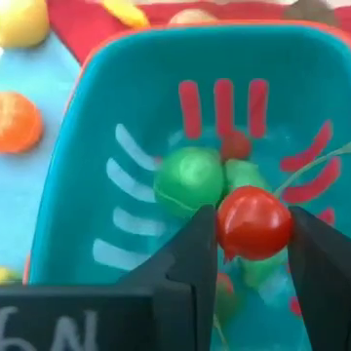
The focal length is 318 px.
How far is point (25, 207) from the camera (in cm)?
25.6
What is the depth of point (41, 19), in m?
0.315
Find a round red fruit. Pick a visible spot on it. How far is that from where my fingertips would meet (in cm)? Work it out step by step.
Where the fingertips would meet: at (246, 227), depth ≈ 10.9 cm
Round red fruit: at (253, 223), depth ≈ 9.8 cm
Ahead = object depth - fingertip depth = 9.8 - 10.9 = -1.1 cm
Right of the fingertips ≈ 0.1 cm
Down from the fingertips ≈ -0.3 cm
Total distance = √(ahead² + right² + down²) = √((-1.1)² + 0.1² + (-0.3)²) = 1.1 cm
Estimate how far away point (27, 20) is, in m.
0.308
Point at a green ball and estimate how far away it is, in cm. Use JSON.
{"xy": [189, 181], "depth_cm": 20.9}
